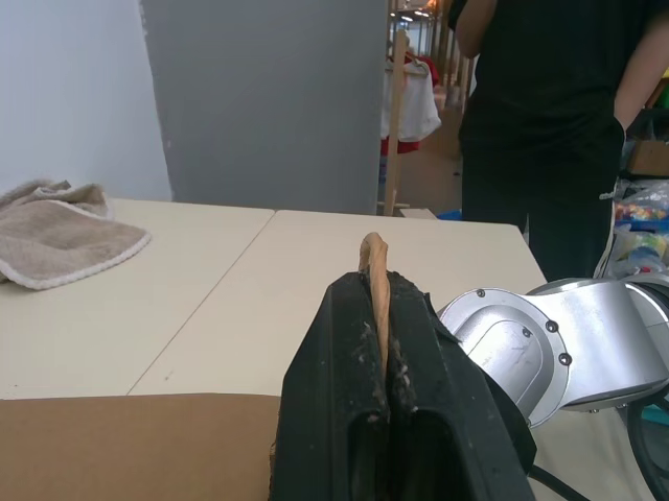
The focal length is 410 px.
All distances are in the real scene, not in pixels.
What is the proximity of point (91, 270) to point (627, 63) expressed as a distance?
1070 millimetres

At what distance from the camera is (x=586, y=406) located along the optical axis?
190 mm

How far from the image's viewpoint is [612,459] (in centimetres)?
28.3

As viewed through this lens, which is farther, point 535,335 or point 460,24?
point 460,24

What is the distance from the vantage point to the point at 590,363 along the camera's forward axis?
0.183 meters

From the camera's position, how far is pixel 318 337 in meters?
0.069

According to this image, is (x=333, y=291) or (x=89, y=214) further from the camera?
(x=89, y=214)

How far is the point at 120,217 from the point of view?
63.6 centimetres

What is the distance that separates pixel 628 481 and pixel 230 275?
409 mm

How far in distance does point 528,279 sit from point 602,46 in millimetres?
649

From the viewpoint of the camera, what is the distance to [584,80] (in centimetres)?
84.9

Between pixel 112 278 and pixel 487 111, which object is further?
pixel 487 111

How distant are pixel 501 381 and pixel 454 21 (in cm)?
94.7

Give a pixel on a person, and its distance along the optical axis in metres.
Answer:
(543, 103), 0.867 metres

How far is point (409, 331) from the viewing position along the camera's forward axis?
0.067 metres

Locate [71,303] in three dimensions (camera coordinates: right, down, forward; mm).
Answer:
(-278, 54, 434)

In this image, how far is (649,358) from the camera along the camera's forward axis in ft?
0.604

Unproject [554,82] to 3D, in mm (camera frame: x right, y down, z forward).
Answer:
(463, -357, 859)
